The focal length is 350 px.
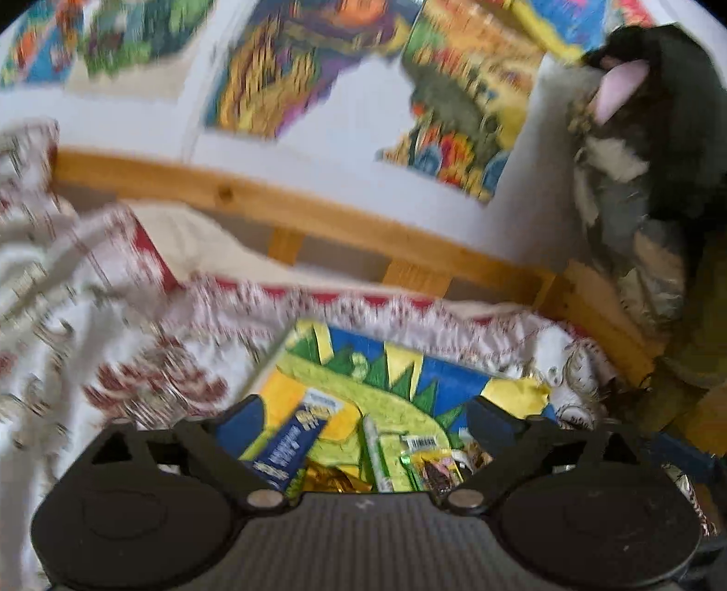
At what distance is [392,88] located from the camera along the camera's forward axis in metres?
0.486

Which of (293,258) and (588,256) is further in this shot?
(588,256)

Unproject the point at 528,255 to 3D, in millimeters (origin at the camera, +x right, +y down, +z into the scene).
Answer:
(344, -87, 659)

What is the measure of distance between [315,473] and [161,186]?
428 mm

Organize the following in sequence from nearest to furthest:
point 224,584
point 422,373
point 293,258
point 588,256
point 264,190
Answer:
point 224,584
point 422,373
point 264,190
point 293,258
point 588,256

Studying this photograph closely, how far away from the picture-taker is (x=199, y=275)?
0.425m

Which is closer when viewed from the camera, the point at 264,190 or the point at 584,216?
the point at 264,190

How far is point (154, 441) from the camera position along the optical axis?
2.96 inches

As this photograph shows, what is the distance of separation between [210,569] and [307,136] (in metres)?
0.550

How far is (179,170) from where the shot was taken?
1.370ft

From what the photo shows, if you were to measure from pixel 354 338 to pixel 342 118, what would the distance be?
1.129 ft

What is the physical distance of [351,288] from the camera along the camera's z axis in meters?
0.471

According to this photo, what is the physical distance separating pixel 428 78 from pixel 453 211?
24.6 cm

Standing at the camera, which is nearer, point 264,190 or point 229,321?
point 229,321

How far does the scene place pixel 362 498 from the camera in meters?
0.058

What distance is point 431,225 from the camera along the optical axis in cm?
60.0

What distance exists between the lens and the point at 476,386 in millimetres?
420

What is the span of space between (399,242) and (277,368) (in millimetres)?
271

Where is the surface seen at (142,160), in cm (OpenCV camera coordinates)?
(-32.3, -20.3, 39.7)

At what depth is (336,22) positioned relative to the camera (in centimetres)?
42.1

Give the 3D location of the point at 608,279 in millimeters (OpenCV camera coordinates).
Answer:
(448, -37, 514)

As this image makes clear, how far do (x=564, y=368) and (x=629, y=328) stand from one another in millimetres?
168

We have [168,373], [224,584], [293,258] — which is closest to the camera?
[224,584]
